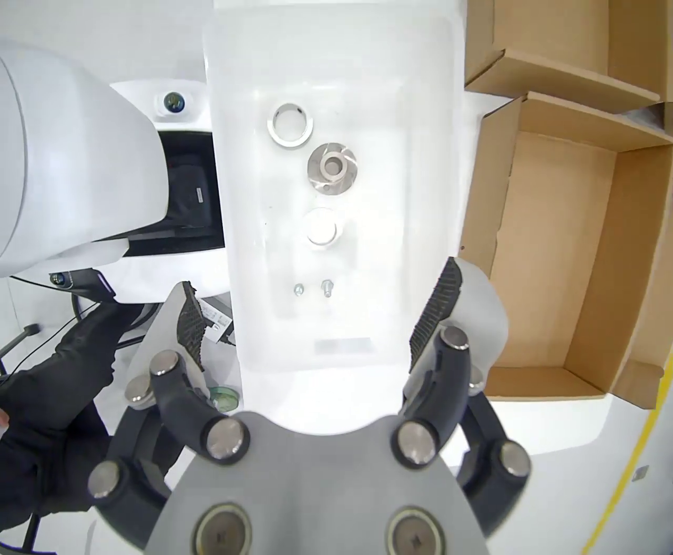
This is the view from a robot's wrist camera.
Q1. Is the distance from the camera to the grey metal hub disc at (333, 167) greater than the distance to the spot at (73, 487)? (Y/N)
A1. N.

